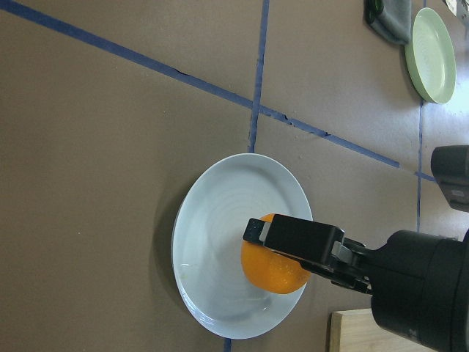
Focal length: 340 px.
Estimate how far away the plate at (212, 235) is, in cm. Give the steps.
Actual size ≈ 18.7 cm
Opposite edges: (231, 338), (249, 153)
Apparent size = √((249 − 231)² + (338 − 153)²) = 186 px
Depth = focal length × actual size ÷ apparent size = 340 × 18.7 ÷ 186 = 34.2 cm
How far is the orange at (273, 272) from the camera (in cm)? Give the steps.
Actual size ≈ 5.9 cm
Opposite edges: (242, 258), (302, 285)
Apparent size = √((302 − 242)² + (285 − 258)²) = 66 px
Depth = focal length × actual size ÷ apparent size = 340 × 5.9 ÷ 66 = 30.4 cm
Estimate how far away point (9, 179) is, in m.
0.247
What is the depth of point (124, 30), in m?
0.306
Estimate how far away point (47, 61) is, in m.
0.266
